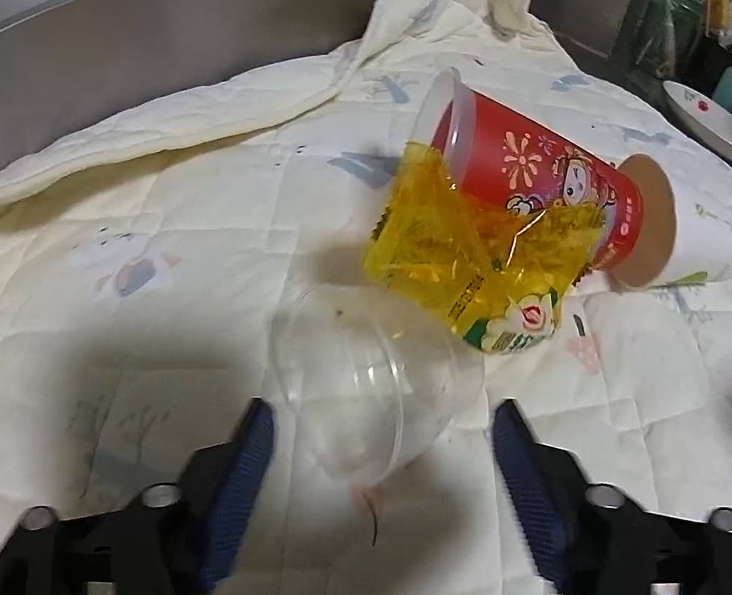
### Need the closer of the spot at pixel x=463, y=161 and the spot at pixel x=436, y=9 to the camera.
spot at pixel x=463, y=161

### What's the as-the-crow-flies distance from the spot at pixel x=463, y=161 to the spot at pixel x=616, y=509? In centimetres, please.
13.5

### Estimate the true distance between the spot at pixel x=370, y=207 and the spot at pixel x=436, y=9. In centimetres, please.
28.8

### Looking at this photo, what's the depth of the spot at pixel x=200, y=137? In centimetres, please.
23.7

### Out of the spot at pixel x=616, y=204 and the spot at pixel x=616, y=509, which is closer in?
spot at pixel x=616, y=509

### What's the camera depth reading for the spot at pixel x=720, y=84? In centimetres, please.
48.5

